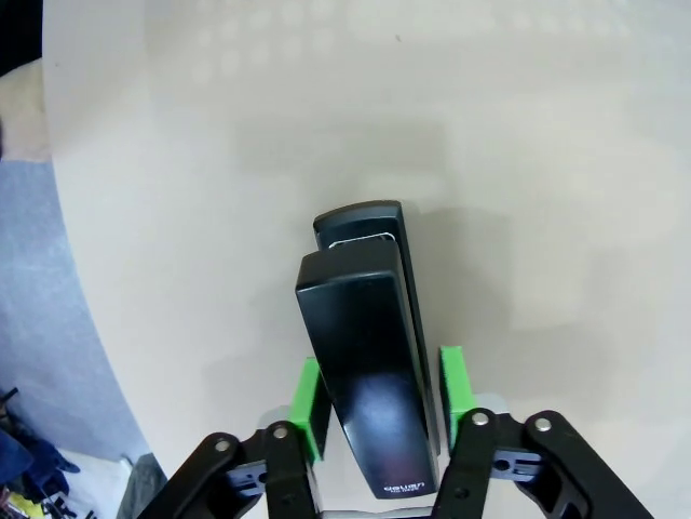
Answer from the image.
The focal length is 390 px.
How much distance separates the camera from the black stapler @ (362, 314)? Answer in metres. Reply in plain English.
0.099 metres, roughly.
What's the 3D distance the black stapler @ (362, 314) to the point at (503, 501)? Answer in metres. Reply in plain English.
Looks like 0.174 metres.
What distance separates the point at (303, 381) from the point at (298, 291)? Answer in metres. Reply in plain English.
My estimate is 0.042 metres.
Camera distance of the point at (37, 234)? Answer in metres. Reply in plain English.
Roughly 1.210 metres.
What's the depth to the point at (503, 501)? Answer in metres. Reply in plain English.
0.186 metres.
Which sits in front relative to the camera, the point at (213, 351) or the point at (303, 381)? Reply in plain English.
That's the point at (303, 381).
depth from camera for the point at (90, 170)
Answer in metres. Reply in plain English.
Roughly 0.149 metres from the viewpoint.
